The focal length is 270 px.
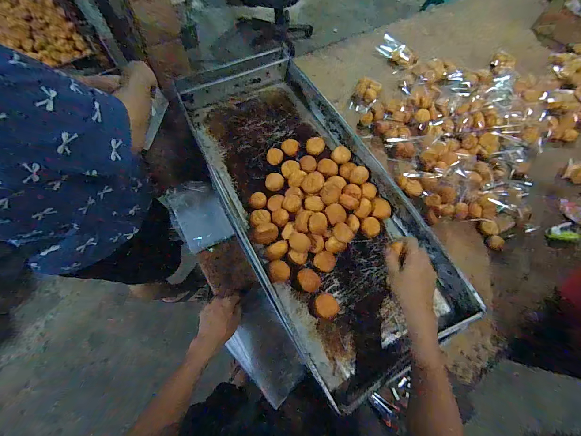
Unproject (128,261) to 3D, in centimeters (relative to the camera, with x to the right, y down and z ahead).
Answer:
(-46.4, 12.6, 77.1)

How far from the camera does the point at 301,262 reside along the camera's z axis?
0.608 m

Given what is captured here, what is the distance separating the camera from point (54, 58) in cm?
106.8

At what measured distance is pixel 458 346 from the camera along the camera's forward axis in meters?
0.667

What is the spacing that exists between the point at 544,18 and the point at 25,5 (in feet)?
7.700

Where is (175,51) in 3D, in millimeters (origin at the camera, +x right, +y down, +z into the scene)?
(-846, -1222, 1981)

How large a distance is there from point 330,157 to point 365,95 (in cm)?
44.5

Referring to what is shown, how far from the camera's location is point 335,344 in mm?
555

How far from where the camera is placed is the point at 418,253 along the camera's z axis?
508 mm

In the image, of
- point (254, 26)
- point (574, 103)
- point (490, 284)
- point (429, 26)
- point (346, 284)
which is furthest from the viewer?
point (254, 26)

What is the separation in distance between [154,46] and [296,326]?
83.62 inches

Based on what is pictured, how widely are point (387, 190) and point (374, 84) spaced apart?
598 mm

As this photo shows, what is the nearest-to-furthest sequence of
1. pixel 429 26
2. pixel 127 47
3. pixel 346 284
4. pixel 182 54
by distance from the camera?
pixel 346 284 < pixel 429 26 < pixel 127 47 < pixel 182 54

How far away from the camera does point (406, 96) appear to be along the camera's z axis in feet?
3.258

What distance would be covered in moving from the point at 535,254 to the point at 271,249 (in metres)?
0.785

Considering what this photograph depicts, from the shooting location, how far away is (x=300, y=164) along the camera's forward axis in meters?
0.719

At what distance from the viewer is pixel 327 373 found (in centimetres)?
52.7

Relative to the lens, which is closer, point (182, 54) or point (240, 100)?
point (240, 100)

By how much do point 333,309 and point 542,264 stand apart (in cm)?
66.5

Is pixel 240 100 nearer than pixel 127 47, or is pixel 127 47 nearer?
pixel 240 100

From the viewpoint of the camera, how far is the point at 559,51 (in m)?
1.201

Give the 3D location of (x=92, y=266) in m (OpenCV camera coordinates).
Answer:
(-0.503, 0.124, 0.684)

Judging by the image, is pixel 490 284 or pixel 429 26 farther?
pixel 429 26
